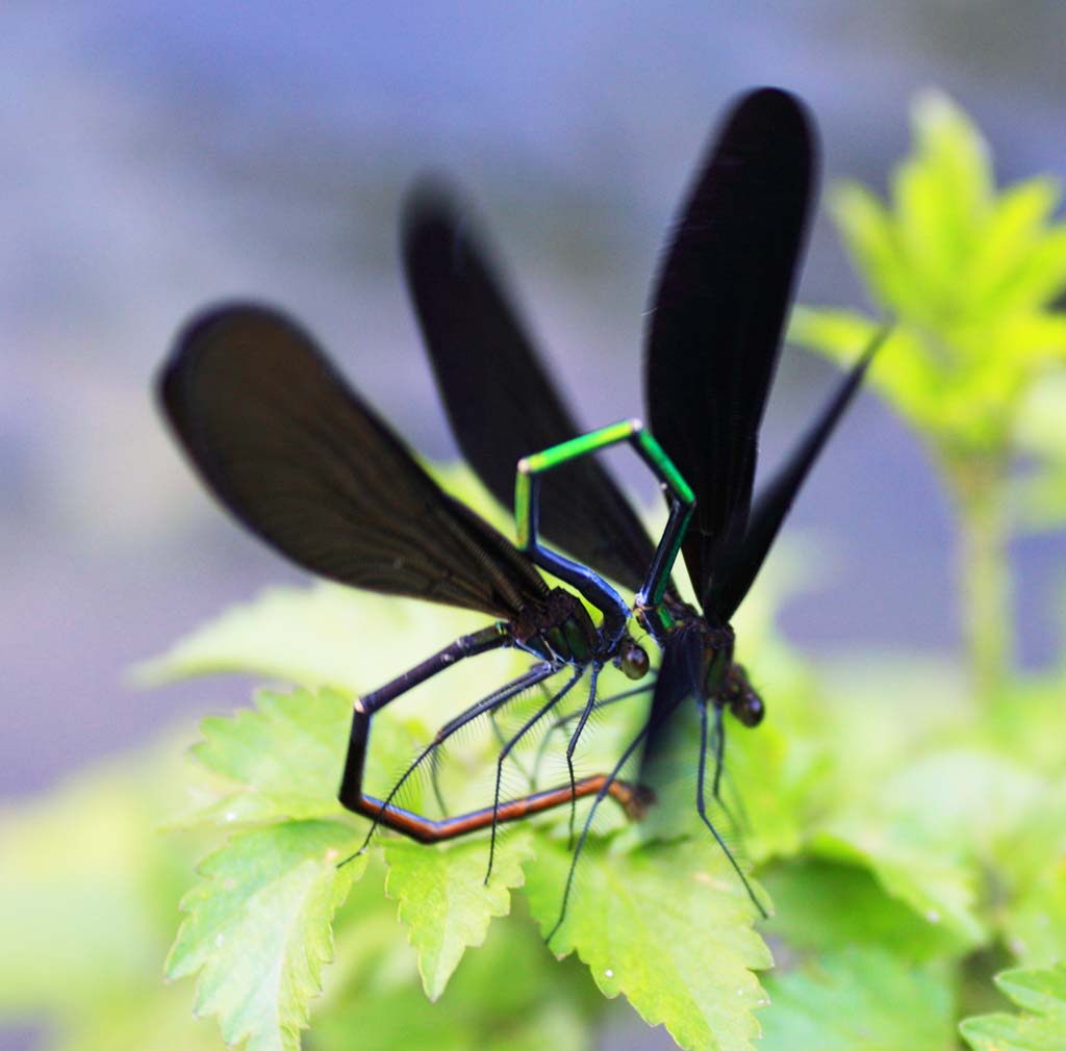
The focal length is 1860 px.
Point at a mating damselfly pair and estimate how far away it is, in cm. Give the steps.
Pixel: (557, 497)
Opposite edges: (346, 767), (812, 198)
Size in the image = sqrt((812 - 346)^2 + (767 - 198)^2) = 735 px
Physical size: about 5.6 cm
Distance = focal length * physical size / size in the image = 1860 * 5.6 / 735 = 14.2 cm
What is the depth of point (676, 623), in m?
0.142
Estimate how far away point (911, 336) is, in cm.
17.9
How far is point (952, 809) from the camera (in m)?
0.149
